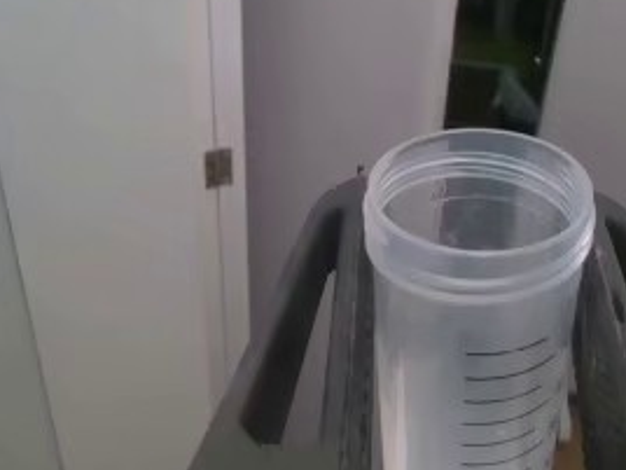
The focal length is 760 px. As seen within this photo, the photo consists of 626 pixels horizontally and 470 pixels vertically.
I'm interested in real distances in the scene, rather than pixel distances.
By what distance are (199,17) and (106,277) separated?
408 millimetres

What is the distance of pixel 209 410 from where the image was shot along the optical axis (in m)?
0.98

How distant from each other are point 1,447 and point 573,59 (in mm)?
1173

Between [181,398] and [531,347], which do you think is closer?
[531,347]

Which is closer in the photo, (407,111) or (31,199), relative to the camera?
(407,111)

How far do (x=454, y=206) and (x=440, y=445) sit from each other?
0.04 metres

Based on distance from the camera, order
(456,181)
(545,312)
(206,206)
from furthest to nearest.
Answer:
(206,206)
(456,181)
(545,312)

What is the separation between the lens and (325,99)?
3.336 ft

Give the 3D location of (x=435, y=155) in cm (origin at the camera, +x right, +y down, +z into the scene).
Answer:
(2.1, -1.3, 12.5)

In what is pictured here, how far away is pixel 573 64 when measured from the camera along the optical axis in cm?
127.5

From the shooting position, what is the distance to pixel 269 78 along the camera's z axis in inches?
41.59

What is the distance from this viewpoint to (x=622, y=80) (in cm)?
128.1

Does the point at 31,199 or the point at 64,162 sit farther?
the point at 31,199

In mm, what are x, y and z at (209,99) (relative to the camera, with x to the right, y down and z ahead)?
(-100, -136, 780)

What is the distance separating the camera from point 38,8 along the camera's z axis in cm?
85.7

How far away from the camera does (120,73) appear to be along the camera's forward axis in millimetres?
823

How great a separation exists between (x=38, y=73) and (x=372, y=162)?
41.7 cm

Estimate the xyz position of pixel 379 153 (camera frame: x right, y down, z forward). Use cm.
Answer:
(9.2, -10.8, 100.5)

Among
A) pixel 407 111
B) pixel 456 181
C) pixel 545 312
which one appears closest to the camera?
pixel 545 312

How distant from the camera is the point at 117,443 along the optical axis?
1204 millimetres

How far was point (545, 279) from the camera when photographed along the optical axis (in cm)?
10.2

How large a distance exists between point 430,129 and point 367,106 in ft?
0.30

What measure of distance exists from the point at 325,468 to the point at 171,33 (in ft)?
2.40
